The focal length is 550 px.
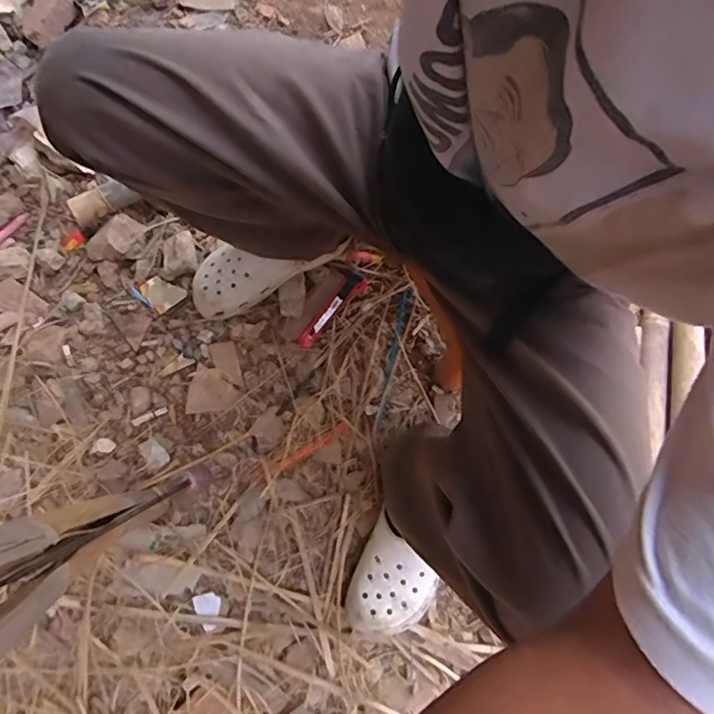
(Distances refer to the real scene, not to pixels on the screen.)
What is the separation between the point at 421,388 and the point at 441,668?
37.9 cm

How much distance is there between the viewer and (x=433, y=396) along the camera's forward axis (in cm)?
82.9

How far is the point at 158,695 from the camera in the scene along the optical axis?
0.74m

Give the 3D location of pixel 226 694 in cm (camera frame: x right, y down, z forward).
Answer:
(-17.3, 44.4, 73.8)

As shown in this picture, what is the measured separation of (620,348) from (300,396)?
486mm

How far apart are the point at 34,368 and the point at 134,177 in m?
0.44

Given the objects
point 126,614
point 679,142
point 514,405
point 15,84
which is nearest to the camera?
point 679,142

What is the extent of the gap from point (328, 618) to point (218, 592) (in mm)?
164

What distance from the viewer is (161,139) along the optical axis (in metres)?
0.45

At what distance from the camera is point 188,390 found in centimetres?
80.3

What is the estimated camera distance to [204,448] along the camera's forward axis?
2.712ft

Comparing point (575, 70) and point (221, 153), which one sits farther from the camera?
point (221, 153)

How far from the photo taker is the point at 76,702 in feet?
2.35

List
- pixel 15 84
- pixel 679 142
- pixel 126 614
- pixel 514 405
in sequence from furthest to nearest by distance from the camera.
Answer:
1. pixel 15 84
2. pixel 126 614
3. pixel 514 405
4. pixel 679 142

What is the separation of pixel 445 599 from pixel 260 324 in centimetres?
48.2

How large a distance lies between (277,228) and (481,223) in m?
0.28

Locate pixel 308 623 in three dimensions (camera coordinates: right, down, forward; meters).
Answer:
(-0.067, 0.362, 0.764)

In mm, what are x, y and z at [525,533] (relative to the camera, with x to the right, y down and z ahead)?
(119, 124, 401)

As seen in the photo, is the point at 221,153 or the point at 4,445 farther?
the point at 4,445

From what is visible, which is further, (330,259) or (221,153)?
(330,259)

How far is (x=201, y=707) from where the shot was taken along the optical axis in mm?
730

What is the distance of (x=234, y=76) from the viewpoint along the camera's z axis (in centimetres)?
45.0

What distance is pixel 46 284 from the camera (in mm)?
821
